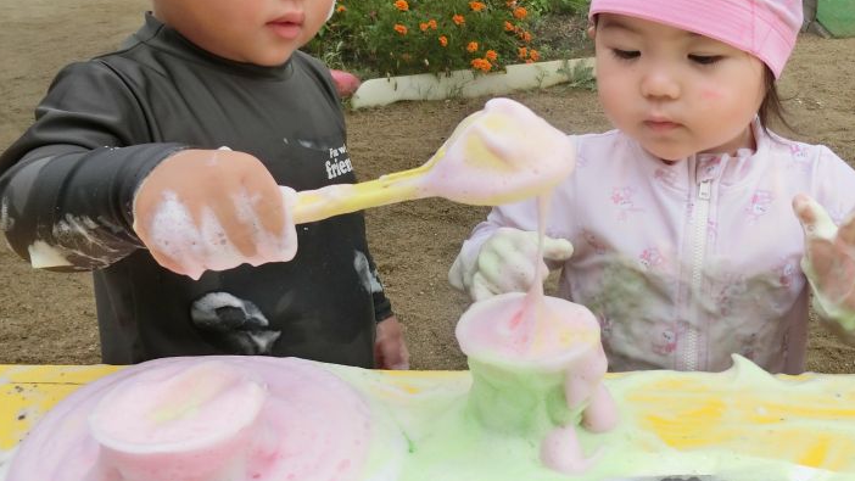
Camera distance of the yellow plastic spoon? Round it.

84 centimetres.

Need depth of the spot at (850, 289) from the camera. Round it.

101 centimetres.

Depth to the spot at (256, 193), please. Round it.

81 centimetres.

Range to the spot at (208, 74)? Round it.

109 centimetres.

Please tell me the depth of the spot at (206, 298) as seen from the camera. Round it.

108 centimetres.

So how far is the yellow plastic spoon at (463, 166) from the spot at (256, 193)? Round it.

14 centimetres.

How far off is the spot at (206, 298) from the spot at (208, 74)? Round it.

20 centimetres.

